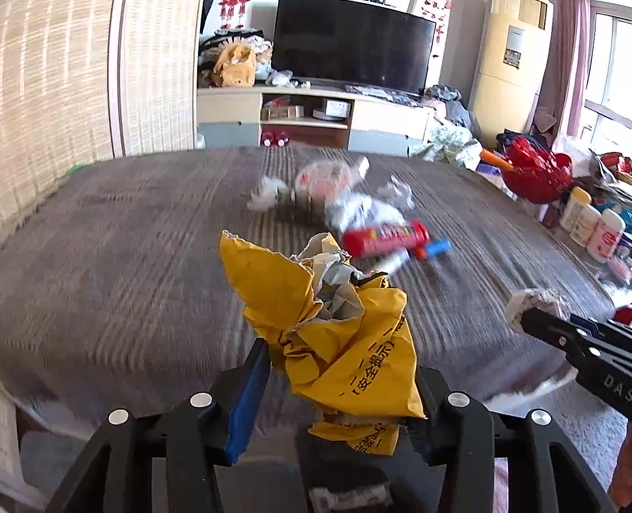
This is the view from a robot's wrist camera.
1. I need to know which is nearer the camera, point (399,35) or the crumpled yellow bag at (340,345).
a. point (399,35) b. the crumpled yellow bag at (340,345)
b.
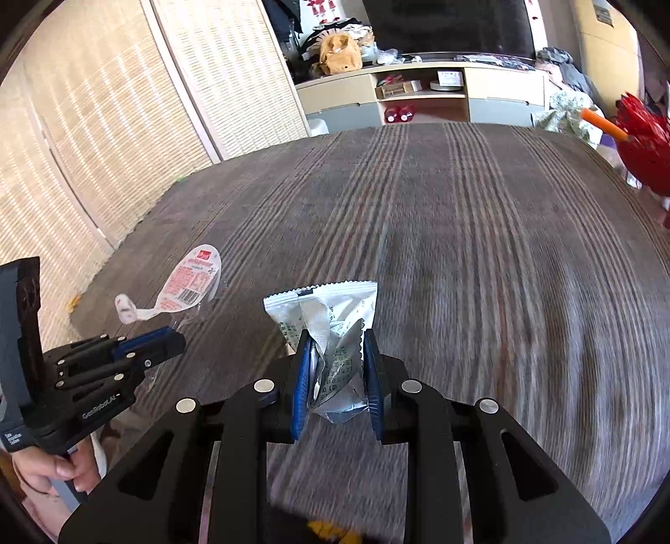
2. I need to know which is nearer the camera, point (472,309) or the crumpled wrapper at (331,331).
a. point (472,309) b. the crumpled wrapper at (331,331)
b.
